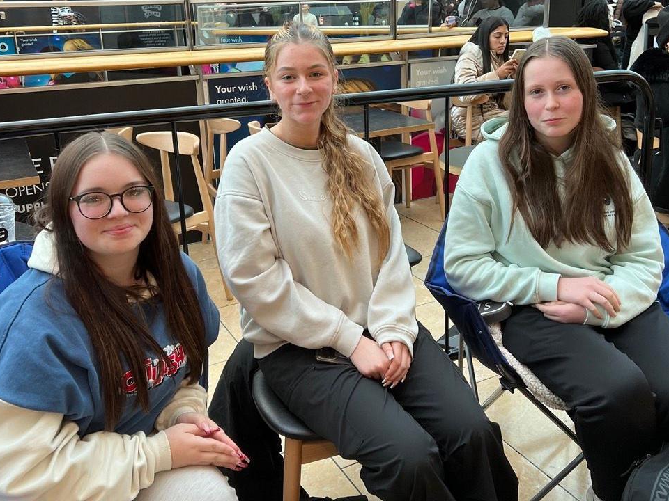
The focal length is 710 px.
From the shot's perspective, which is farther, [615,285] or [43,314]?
[615,285]

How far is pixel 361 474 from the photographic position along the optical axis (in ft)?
5.06

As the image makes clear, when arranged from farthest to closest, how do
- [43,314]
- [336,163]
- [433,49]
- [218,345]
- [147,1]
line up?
1. [433,49]
2. [147,1]
3. [218,345]
4. [336,163]
5. [43,314]

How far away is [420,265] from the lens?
4.02 meters

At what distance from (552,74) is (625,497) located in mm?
1062

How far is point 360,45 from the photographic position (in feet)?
15.8

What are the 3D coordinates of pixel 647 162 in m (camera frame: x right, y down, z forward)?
(1.14, -0.32, 2.53)

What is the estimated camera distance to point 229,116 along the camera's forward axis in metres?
2.05

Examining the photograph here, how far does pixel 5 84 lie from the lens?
3998 mm

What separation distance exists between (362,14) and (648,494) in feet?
15.1

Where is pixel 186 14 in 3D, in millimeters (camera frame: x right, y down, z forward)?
(-930, -1484, 4479)

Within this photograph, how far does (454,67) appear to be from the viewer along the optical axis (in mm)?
5427

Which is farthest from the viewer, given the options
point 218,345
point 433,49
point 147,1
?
point 433,49

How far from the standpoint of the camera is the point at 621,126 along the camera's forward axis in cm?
444

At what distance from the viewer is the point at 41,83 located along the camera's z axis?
4058mm

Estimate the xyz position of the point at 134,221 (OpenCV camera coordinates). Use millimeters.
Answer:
(-382, -55, 1367)

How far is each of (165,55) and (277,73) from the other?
9.38ft

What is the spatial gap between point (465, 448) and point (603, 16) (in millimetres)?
5217

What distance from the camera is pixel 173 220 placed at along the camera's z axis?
336 cm

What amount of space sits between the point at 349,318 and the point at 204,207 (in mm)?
2236

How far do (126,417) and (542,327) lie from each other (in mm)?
1036

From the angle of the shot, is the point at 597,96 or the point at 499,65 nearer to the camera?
the point at 597,96

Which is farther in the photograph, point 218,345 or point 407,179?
point 407,179
